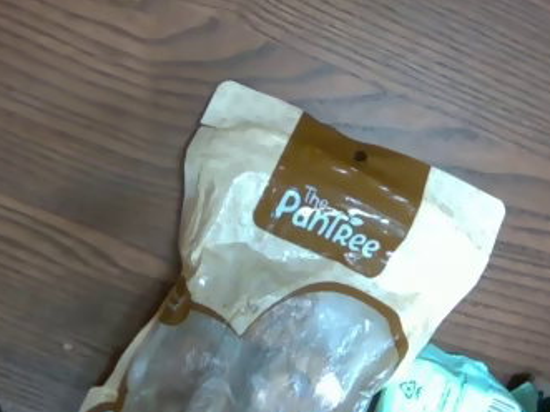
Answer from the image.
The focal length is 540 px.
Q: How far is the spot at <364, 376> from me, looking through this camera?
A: 10.0 inches
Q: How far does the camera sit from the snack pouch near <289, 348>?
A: 9.6 inches
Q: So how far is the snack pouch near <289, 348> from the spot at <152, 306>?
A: 3.0 inches
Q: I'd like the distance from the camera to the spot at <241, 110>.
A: 10.5 inches
